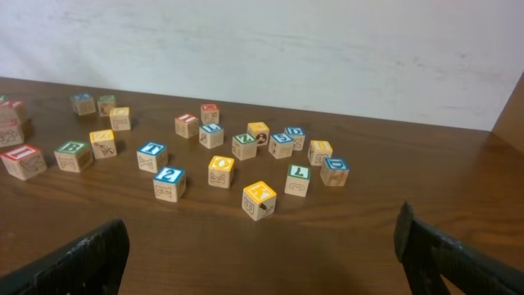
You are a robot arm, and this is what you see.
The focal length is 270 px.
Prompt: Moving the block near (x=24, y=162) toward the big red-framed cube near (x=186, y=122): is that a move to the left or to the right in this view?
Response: right

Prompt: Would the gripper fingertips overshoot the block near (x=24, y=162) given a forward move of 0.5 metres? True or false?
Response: true

